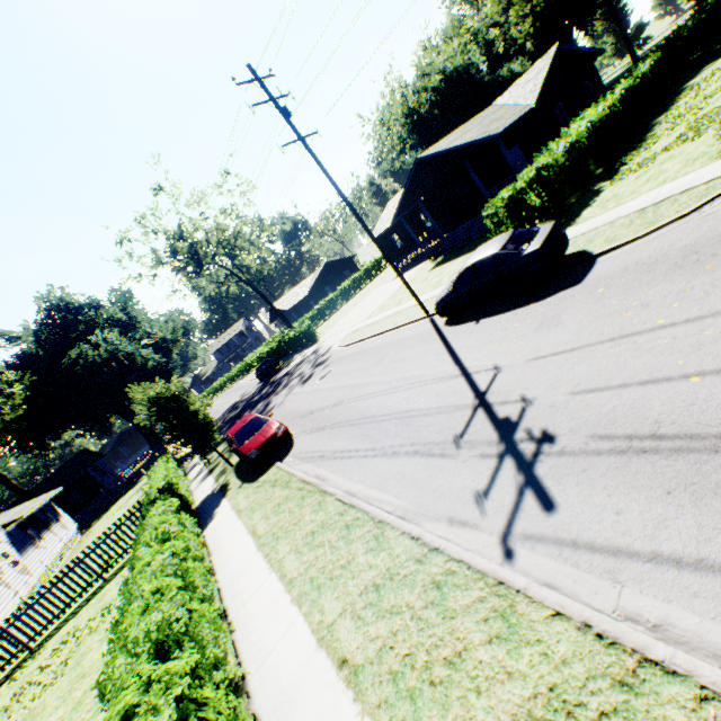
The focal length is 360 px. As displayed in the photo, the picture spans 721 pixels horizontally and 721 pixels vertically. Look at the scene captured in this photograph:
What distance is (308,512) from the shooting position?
8555 millimetres

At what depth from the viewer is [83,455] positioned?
140 feet

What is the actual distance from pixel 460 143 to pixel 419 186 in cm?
474

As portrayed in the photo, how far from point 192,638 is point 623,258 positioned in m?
11.5

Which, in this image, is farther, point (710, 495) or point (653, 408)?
point (653, 408)

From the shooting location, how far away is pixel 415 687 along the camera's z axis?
385 cm

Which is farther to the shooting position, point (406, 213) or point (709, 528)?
point (406, 213)

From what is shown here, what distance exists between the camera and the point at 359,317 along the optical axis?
30.9 metres

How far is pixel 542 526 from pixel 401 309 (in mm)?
17442

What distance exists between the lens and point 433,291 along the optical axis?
19.6m

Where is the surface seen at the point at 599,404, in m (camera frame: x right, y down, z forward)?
(3.65, 0.68, 5.50)

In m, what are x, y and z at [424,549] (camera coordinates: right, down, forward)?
(0.94, 2.78, 5.32)

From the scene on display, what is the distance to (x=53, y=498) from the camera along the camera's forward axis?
38.8 m

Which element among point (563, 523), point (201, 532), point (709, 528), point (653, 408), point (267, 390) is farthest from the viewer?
point (267, 390)

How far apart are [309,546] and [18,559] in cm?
2805

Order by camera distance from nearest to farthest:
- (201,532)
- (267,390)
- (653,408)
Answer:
(653,408), (201,532), (267,390)

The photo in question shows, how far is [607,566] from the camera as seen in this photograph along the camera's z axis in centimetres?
371

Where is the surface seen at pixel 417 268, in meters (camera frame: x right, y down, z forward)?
(5.06, -8.17, 32.06)

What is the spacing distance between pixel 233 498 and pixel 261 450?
192 centimetres

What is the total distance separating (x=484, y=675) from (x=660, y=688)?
1453mm

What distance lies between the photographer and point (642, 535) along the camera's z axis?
372 cm

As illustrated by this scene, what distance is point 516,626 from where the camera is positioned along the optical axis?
3689mm
